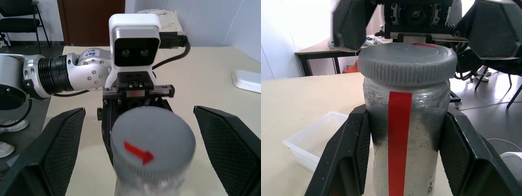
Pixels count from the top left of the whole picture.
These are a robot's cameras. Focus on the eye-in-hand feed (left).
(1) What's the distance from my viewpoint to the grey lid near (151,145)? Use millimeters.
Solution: 83 mm
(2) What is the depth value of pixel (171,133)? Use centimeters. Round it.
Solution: 9 cm
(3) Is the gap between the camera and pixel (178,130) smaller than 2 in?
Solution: no
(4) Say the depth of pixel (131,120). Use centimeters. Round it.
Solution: 9 cm
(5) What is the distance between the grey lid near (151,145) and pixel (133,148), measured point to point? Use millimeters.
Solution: 10 mm
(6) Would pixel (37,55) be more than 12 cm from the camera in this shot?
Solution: yes
